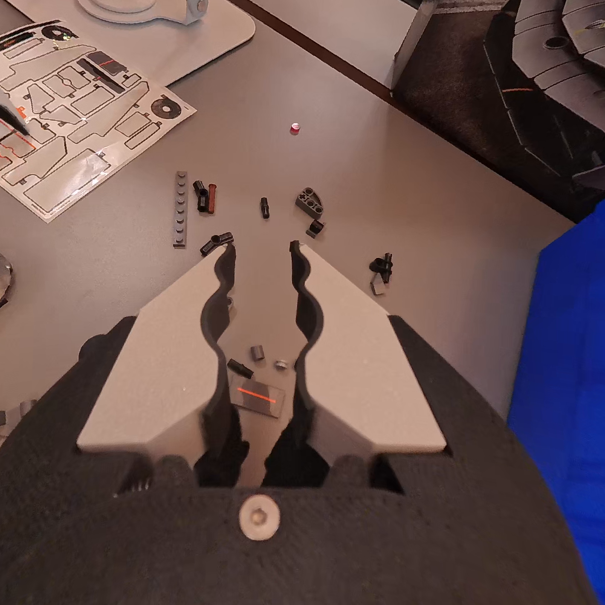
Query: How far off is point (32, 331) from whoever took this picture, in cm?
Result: about 18.3 cm
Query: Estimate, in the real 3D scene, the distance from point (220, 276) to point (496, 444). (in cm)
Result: about 8.2 cm
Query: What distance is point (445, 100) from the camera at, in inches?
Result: about 12.3 in
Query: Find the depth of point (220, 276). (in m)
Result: about 0.111 m
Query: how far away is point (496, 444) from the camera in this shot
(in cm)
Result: about 7.0 cm
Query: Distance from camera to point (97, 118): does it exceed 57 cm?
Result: no
